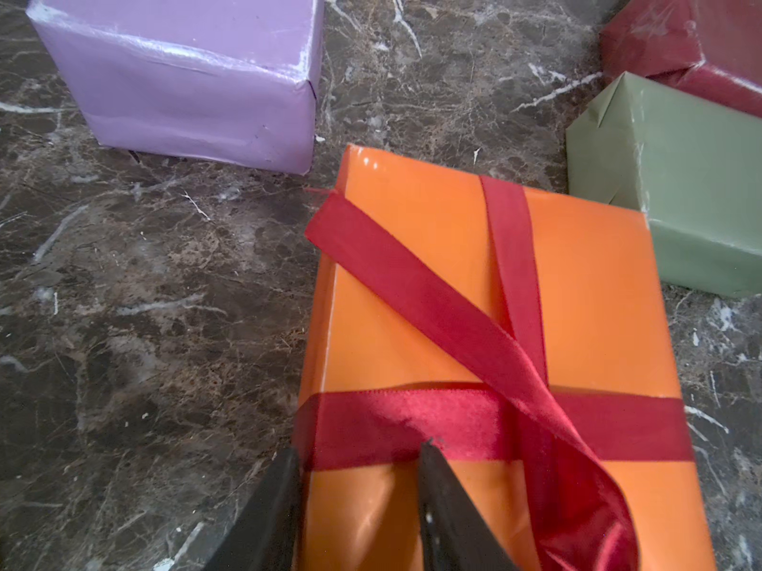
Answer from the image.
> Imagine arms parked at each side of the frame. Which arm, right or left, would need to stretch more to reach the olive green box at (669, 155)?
left
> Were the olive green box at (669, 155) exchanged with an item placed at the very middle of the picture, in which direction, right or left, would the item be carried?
right
